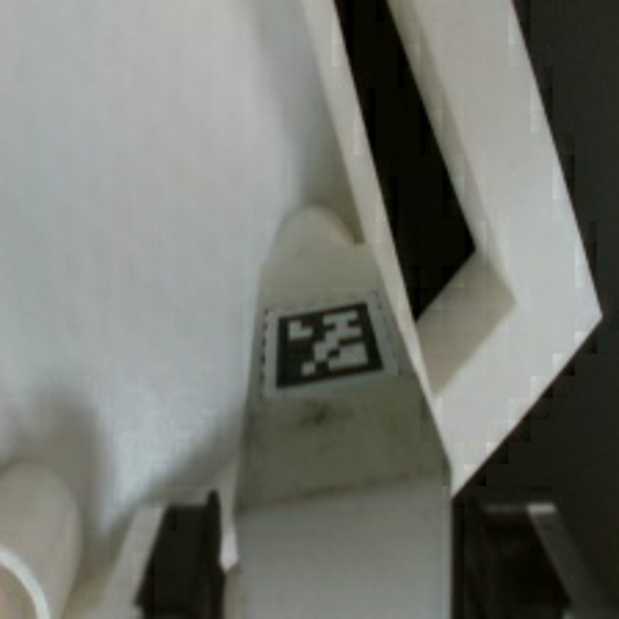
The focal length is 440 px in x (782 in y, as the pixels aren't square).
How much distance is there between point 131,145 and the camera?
5.36 inches

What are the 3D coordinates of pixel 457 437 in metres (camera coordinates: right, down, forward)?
(0.043, 0.022, 0.130)

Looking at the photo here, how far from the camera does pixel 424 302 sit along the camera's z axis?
14.9cm

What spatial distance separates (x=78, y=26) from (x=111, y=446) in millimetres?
79

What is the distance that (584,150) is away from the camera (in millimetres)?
146

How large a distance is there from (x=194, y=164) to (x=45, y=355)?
64 millimetres

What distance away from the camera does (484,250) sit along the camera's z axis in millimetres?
133

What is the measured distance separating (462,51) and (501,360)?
2.01 inches

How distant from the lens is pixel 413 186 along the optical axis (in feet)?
0.467

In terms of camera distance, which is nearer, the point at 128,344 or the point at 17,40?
the point at 17,40

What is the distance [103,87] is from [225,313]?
0.054 m

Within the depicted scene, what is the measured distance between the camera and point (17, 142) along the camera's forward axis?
0.134 meters

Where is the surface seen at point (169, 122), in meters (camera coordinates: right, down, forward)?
(-0.045, -0.032, 0.136)

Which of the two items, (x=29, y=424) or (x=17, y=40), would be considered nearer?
(x=17, y=40)

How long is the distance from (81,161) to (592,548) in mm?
209

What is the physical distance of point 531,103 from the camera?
0.113 meters

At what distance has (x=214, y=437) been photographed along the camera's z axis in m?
0.157

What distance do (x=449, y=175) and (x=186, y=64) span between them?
84mm

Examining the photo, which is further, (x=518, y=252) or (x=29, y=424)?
(x=29, y=424)

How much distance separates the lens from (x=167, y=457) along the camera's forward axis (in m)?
0.158

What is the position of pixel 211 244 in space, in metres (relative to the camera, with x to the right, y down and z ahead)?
(-0.034, -0.011, 0.144)
